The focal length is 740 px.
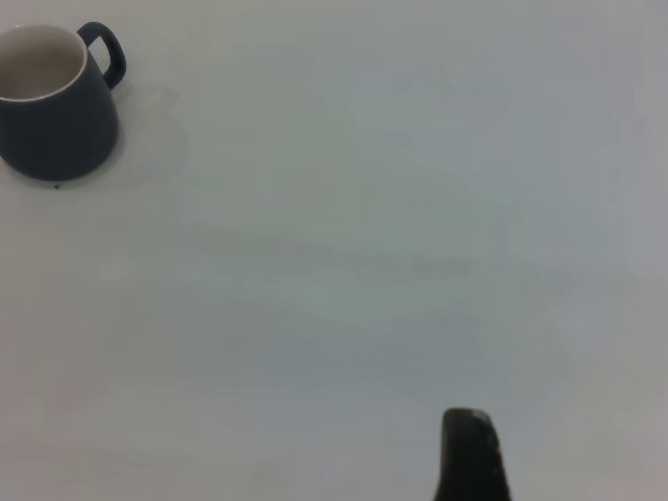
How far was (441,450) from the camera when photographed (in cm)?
48.0

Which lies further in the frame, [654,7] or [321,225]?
[654,7]

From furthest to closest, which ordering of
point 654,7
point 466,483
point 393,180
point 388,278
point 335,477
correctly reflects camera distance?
point 654,7
point 393,180
point 388,278
point 335,477
point 466,483

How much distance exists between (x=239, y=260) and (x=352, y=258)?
8.5 cm

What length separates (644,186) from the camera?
0.60 m

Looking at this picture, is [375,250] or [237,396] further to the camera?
[375,250]

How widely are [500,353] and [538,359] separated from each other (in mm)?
27

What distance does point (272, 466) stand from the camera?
0.48 meters

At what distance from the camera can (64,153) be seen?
0.56 m

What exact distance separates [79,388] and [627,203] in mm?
436

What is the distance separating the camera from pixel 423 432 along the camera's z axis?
0.49 m

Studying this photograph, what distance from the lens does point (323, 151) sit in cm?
61.4

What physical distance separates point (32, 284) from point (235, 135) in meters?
0.20

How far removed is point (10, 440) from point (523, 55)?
1.718 ft

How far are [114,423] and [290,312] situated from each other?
0.14 meters

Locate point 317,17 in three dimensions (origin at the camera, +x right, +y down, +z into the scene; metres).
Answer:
(-0.016, -0.218, 0.697)

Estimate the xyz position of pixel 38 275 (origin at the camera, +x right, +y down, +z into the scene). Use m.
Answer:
(-0.216, 0.019, 0.546)

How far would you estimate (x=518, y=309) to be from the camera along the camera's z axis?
53.9 centimetres

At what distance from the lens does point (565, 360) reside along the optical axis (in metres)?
0.52

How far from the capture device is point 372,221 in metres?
0.58

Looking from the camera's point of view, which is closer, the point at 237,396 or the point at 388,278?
the point at 237,396

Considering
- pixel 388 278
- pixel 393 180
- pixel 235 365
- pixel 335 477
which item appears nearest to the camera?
pixel 335 477

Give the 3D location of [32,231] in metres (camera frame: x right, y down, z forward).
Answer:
(-0.228, -0.015, 0.566)
